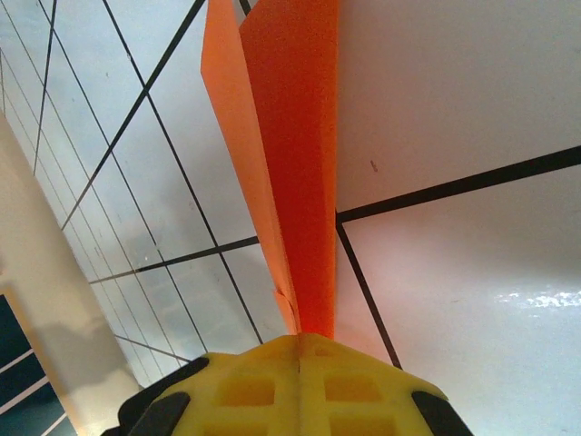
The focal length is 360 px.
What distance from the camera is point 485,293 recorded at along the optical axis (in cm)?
10.3

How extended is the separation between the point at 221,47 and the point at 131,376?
714 millimetres

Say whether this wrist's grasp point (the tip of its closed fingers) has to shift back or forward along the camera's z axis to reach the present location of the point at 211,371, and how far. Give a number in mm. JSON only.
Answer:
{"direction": "back", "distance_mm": 22}

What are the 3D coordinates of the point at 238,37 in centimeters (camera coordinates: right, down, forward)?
(-1.6, -5.5, 10.7)

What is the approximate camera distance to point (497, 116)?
8.4 centimetres

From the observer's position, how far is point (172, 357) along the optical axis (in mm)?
386

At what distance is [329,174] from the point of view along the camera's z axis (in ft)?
0.402

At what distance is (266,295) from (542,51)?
6.08 inches

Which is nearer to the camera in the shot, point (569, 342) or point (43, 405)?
point (569, 342)

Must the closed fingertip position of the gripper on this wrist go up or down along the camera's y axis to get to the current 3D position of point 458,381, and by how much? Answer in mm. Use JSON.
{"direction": "down", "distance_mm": 20}

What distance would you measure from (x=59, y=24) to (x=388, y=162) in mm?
278

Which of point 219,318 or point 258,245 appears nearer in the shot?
point 258,245

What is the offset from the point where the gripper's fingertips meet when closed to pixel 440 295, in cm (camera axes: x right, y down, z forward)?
(4.6, -1.1, 2.1)

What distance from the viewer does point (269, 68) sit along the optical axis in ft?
0.391

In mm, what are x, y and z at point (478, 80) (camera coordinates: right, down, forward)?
(45, -33, 84)

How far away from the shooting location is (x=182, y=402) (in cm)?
6.1

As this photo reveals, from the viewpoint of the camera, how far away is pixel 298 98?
117mm

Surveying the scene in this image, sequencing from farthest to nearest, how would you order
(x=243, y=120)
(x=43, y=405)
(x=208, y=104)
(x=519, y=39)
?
(x=43, y=405) → (x=208, y=104) → (x=243, y=120) → (x=519, y=39)

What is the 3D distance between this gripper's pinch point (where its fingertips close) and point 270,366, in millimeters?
21

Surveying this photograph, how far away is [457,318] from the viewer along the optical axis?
113mm

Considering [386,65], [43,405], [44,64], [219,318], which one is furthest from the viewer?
[43,405]

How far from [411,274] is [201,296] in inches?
7.05

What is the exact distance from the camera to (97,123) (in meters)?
0.279

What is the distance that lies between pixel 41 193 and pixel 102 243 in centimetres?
31.3

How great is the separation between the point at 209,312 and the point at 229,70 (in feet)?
0.616

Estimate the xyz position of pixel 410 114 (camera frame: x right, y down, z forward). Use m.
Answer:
(0.033, -0.030, 0.099)

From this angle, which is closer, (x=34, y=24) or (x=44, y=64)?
(x=34, y=24)
